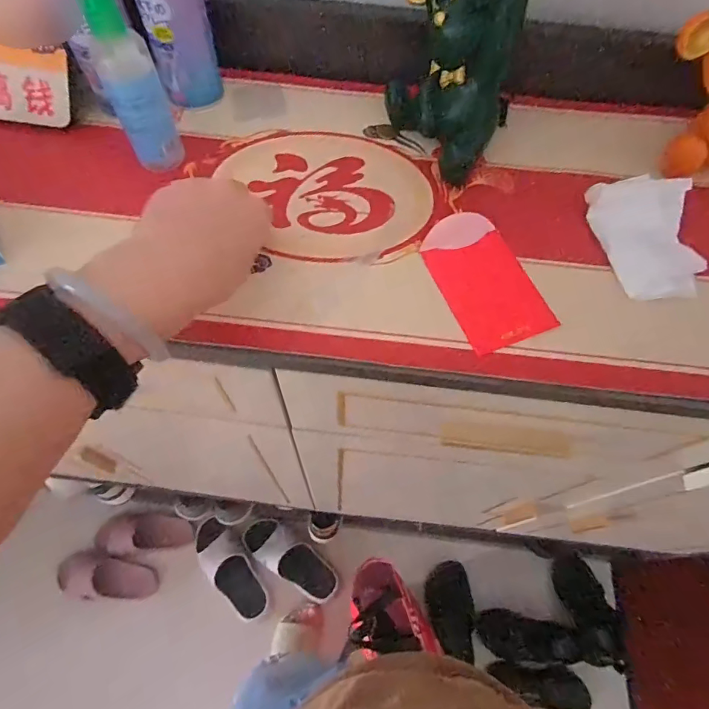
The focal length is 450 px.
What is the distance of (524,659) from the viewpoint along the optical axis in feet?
3.465

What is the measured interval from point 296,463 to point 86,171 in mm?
722

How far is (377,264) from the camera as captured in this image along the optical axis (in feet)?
1.147

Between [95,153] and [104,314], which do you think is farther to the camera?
[95,153]

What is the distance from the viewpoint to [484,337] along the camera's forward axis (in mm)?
321

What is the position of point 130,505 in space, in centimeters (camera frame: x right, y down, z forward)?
(-55.9, 37.6, 112.3)

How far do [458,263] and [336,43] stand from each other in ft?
0.780

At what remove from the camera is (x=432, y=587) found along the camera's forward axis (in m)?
1.150

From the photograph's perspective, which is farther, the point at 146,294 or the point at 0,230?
the point at 0,230

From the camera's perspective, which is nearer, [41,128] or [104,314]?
[104,314]

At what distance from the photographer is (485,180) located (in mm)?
393

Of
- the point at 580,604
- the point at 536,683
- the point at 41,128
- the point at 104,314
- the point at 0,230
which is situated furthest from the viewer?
the point at 580,604

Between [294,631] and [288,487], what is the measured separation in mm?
402

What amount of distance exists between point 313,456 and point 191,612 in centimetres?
57.5

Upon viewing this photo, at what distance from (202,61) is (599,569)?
4.538ft

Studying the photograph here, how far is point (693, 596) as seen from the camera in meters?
1.092

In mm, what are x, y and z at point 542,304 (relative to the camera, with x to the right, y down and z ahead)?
(139, -37, 332)

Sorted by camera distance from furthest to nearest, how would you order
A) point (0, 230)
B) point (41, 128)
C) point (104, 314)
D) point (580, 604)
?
point (580, 604) > point (41, 128) > point (0, 230) > point (104, 314)

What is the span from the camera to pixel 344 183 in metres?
0.388

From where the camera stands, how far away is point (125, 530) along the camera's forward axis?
1.160 m

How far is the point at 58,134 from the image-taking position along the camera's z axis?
15.59 inches

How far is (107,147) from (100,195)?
4.3 cm

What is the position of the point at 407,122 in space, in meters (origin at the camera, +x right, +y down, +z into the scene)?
(0.048, -0.207, 0.402)
